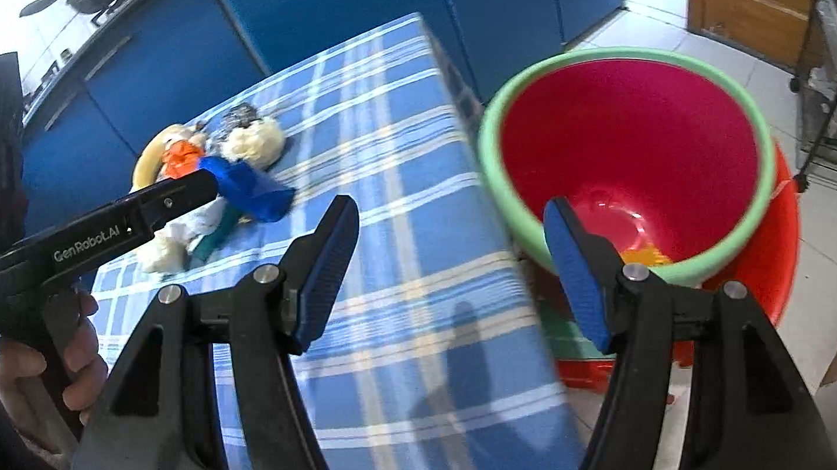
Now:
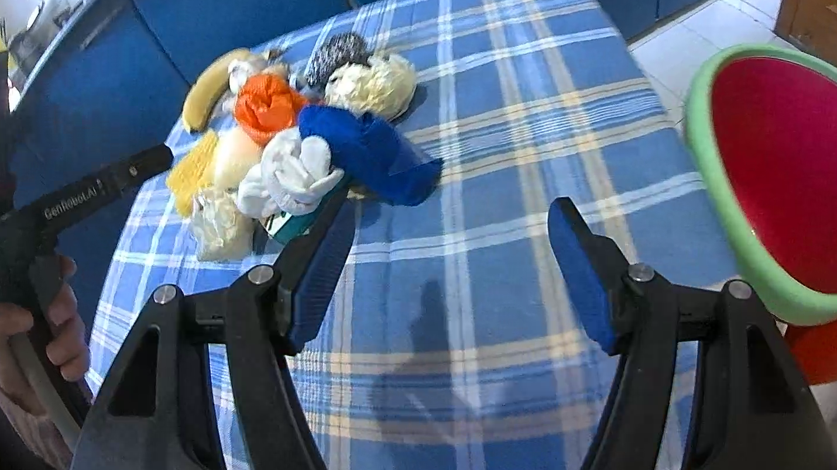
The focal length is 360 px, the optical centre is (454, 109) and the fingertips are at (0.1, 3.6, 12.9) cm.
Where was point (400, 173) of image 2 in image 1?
[257, 196]
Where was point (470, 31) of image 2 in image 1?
[329, 90]
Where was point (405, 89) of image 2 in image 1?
[274, 141]
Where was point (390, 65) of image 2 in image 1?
[263, 124]
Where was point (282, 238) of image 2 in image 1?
[200, 254]
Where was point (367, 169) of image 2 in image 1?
[238, 196]
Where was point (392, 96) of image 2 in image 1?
[263, 148]
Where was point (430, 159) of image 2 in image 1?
[285, 188]
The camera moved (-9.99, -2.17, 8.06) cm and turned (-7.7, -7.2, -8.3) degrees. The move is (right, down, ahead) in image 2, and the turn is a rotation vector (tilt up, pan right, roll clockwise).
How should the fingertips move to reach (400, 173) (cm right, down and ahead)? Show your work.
Same point in image 1: (257, 196)
Lens distortion: too large to triangulate
Estimated depth ≈ 19.7 cm
Right of the camera = (x - centre x) · depth / focal length = (400 - 454) · 19.7 / 360 = -3.0 cm
Down from the camera = (y - centre y) · depth / focal length = (173 - 109) · 19.7 / 360 = 3.5 cm
Offset = (right, down, depth) - fingertips = (-3.0, 3.5, 19.7) - (0.1, 3.6, 12.9) = (-3.1, -0.1, 6.8) cm
Between the fingers? no
